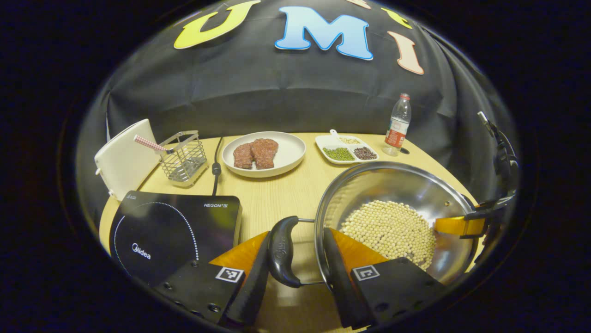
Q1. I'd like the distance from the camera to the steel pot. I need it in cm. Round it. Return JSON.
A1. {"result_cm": 22}

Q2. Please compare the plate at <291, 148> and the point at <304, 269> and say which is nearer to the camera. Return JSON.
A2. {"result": "point at <304, 269>"}

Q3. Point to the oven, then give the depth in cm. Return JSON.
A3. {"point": null, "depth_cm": null}

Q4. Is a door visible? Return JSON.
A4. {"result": false}

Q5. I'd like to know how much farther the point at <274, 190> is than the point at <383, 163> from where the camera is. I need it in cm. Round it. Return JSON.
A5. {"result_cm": 7}

